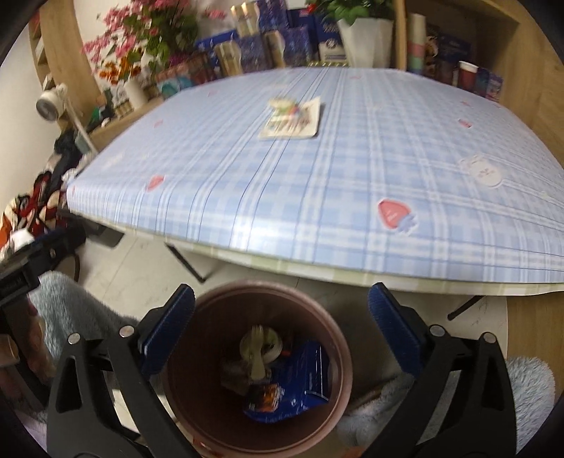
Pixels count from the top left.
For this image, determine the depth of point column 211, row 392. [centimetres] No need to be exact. 28 cm.
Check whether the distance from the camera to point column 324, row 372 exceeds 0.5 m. No.
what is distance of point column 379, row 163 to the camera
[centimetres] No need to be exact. 18 cm.
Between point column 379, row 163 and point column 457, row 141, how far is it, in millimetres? 145 mm.
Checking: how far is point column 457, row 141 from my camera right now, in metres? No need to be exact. 0.20 m.
